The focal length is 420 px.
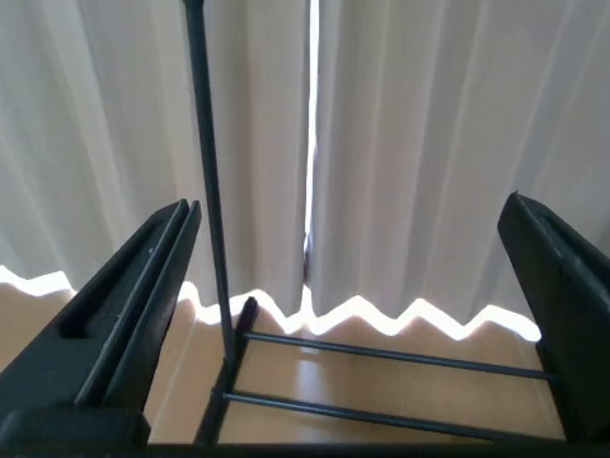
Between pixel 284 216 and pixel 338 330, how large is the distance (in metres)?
0.333

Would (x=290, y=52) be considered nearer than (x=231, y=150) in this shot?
Yes

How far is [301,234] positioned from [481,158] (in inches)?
15.61

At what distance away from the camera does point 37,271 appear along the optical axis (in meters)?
1.109

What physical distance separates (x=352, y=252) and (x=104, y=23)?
0.646 meters

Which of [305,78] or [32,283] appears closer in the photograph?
[305,78]

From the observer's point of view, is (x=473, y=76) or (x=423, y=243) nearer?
(x=473, y=76)

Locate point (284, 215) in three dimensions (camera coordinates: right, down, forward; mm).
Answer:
(-45, -30, 897)

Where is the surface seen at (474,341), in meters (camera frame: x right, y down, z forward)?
(0.417, 0.275, 1.007)

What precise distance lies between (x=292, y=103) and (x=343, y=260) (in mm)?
391

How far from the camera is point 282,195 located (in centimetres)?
86.8

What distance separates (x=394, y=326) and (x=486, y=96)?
581mm

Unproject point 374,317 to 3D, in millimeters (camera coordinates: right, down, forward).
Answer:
(175, 222, 1049)

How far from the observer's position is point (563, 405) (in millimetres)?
869

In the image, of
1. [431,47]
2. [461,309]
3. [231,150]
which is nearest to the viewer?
[431,47]

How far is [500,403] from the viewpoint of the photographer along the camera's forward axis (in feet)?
2.903

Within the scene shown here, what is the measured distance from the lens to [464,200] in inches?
33.05

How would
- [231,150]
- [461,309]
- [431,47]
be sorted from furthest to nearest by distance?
[461,309] > [231,150] > [431,47]

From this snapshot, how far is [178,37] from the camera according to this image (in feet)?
2.257

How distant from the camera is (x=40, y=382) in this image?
10.6 centimetres

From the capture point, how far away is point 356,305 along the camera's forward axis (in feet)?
3.477

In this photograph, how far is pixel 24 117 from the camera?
2.716ft

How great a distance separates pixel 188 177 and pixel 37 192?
1.175 feet
